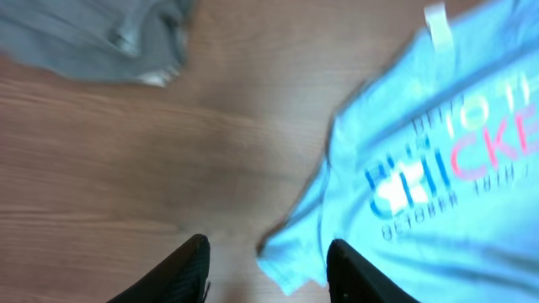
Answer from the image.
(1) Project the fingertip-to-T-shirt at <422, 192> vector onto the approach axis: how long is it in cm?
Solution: About 24.8 cm.
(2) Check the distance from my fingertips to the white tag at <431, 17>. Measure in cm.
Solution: About 39.5 cm.
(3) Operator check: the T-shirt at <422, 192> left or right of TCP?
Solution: Right.
